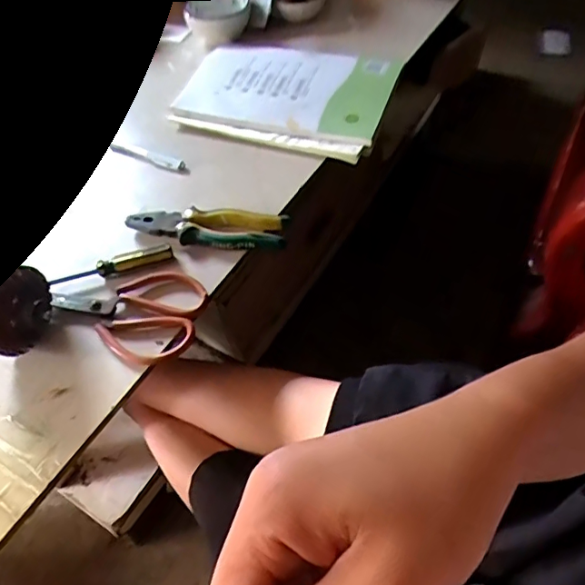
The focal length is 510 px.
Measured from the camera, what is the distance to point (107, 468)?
801 mm

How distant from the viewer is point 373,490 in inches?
6.28

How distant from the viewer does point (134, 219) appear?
611 millimetres

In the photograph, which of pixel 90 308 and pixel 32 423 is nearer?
pixel 32 423

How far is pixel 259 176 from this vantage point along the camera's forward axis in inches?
26.40

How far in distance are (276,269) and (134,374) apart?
395 mm

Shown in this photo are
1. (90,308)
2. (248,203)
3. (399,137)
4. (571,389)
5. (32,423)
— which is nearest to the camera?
(571,389)

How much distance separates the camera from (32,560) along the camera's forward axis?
0.810m

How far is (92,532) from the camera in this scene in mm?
842

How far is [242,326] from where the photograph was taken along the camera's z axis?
0.823 m

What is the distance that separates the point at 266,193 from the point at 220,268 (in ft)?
0.440

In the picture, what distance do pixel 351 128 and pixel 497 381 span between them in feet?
1.879

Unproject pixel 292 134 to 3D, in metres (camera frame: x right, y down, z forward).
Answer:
(0.001, -0.217, 0.706)

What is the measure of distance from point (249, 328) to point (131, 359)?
33.5 cm

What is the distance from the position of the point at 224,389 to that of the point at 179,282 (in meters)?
0.134

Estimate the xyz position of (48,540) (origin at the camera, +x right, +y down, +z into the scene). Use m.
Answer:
(-0.393, 0.399, 0.829)

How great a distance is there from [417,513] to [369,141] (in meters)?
0.579

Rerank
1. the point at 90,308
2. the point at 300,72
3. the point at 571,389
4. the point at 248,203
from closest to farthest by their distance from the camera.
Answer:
the point at 571,389
the point at 90,308
the point at 248,203
the point at 300,72

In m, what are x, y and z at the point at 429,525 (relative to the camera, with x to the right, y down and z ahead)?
(0.041, 0.070, 0.153)

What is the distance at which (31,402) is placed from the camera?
493 millimetres

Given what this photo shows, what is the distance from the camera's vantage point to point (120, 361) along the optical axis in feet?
1.685

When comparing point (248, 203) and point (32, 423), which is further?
point (248, 203)

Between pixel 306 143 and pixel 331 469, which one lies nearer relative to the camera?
pixel 331 469
